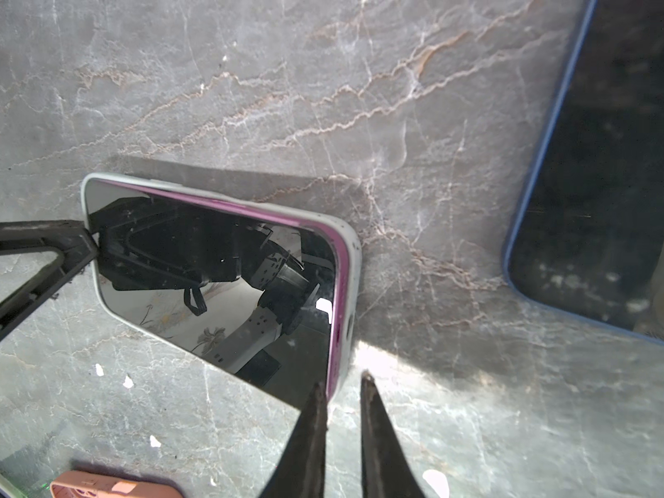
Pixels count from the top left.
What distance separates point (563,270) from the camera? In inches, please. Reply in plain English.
From the lens, point (563,270) is about 3.0 inches away.
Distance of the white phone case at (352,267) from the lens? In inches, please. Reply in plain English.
The image puts the white phone case at (352,267) at a depth of 3.9 inches.
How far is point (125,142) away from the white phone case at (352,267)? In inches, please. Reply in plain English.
The 3D distance between point (125,142) and the white phone case at (352,267) comes to 5.3 inches.
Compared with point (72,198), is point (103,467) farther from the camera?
yes
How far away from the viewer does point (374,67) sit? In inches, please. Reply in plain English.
Judging by eye, point (374,67) is 3.6 inches from the camera.
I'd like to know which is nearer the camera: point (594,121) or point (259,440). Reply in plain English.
Between point (259,440) and point (594,121), the nearer to the camera turns out to be point (594,121).
